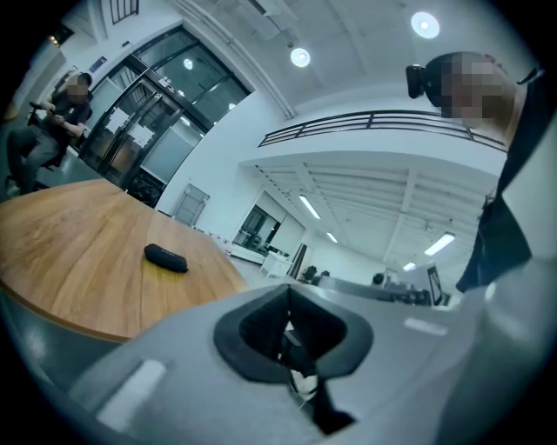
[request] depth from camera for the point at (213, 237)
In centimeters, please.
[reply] It's 324.9 cm away.
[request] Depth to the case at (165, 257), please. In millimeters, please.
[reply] 333 mm or so.
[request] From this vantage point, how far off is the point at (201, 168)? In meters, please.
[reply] Looks like 2.734 m.
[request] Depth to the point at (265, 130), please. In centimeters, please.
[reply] It's about 349.4 cm away.
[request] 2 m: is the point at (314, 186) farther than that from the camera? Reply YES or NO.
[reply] YES
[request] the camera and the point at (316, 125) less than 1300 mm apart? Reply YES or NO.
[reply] NO
